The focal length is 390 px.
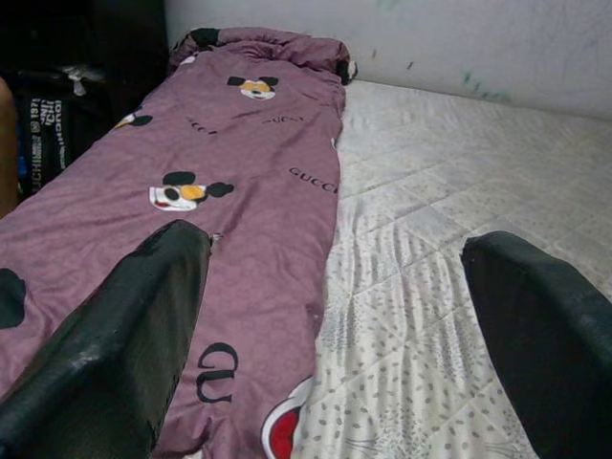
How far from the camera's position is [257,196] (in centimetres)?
66.7

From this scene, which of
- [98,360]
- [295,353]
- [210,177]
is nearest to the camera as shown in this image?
[98,360]

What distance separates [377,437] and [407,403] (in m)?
0.06

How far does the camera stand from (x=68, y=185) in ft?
2.16

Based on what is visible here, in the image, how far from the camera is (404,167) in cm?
86.1

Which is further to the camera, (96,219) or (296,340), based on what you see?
(96,219)

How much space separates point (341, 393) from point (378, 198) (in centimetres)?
41.0

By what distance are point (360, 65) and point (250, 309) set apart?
104.9 centimetres

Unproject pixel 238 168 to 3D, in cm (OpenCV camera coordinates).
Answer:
(-12.5, -10.9, 73.7)

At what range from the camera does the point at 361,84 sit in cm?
125.1

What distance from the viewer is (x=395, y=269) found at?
60.8 cm

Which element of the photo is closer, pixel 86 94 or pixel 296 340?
pixel 296 340

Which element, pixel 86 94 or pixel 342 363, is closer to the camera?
pixel 342 363

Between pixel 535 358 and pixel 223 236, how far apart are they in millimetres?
533

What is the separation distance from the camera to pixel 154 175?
0.70 metres

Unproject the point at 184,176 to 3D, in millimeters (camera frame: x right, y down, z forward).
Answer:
(-217, -91, 704)

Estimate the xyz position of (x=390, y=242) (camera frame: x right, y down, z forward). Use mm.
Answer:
(145, 26, 657)

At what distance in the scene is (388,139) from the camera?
3.161 feet

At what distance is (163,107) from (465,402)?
82.6 centimetres

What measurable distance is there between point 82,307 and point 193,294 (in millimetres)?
28

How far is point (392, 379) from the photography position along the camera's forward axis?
46.2 centimetres

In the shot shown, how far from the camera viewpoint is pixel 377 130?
3.266 ft

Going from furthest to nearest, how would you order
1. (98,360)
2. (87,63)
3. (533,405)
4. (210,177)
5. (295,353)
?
(87,63), (210,177), (295,353), (533,405), (98,360)
